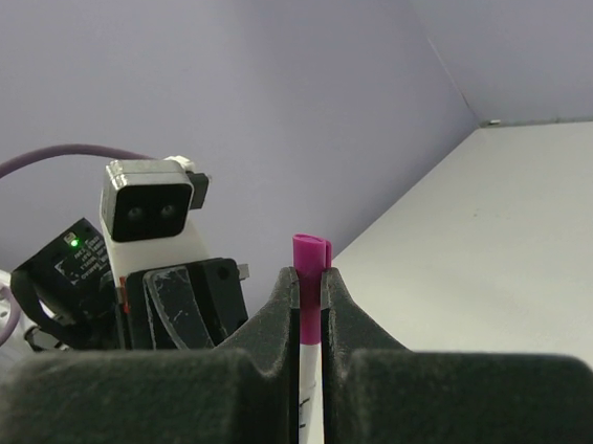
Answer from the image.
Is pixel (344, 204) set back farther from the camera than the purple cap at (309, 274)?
Yes
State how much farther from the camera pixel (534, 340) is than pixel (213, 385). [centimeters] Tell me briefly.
Around 33.1 cm, I think.
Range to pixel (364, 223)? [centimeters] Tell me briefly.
The depth is 84.1 cm.
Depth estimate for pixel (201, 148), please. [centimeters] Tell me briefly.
Roughly 74.2 cm.
